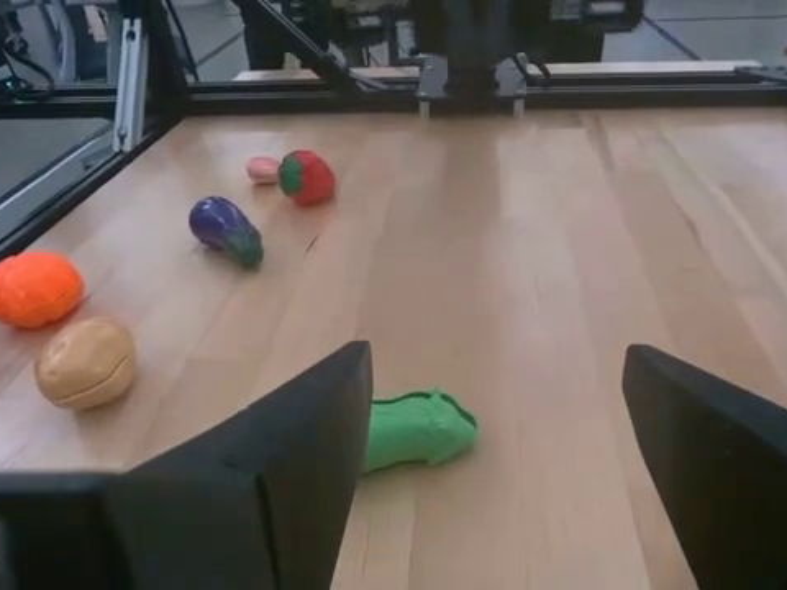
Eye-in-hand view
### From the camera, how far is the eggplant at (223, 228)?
About 15.0 inches

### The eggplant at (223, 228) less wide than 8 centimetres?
Yes

